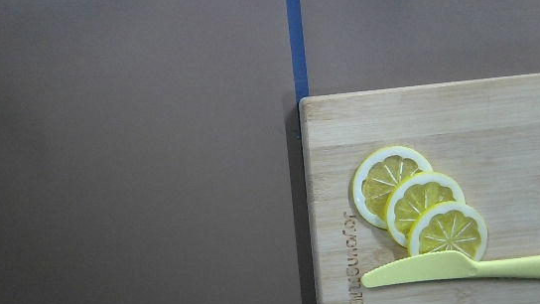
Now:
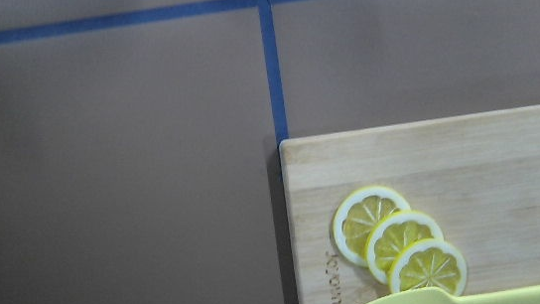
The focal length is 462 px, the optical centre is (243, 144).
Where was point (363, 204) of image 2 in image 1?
[384, 164]
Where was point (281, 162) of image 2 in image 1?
[301, 118]
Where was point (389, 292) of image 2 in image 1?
[407, 255]
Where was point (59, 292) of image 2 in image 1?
[68, 247]
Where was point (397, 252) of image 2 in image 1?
[418, 214]
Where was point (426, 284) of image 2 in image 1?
[445, 248]
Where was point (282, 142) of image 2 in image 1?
[302, 99]
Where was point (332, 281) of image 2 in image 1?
[348, 242]
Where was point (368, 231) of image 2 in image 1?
[389, 192]
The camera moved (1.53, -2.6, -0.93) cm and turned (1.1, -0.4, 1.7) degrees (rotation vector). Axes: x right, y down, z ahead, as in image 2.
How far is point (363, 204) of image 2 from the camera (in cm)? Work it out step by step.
Same point in image 1: (384, 164)
Lens distortion: small
With the camera's turn undone = (384, 164) rotated by (-1.1, 0.4, -1.7) degrees = (388, 169)
Shift in y = 169 - 204 = -35 px
Pixels from centre = 169 - 144 = 25 px
Depth = (focal length · move down - pixels from centre · move ahead) / shift = (462 · (-2.6) - 25 · (-0.93)) / (-35) = (-1201.2 - (-23.25)) / (-35) = -1177.95 / (-35) = 33.7 cm
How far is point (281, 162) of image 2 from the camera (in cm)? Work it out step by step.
Same point in image 1: (301, 118)
Lens distortion: small
With the camera's turn undone = (301, 118) rotated by (-1.1, 0.4, -1.7) degrees = (304, 125)
Shift in y = 125 - 162 = -37 px
Pixels from centre = 125 - 144 = -19 px
Depth = (focal length · move down - pixels from centre · move ahead) / shift = (462 · (-2.6) - (-19) · (-0.93)) / (-37) = (-1201.2 - 17.67) / (-37) = -1218.87 / (-37) = 32.9 cm
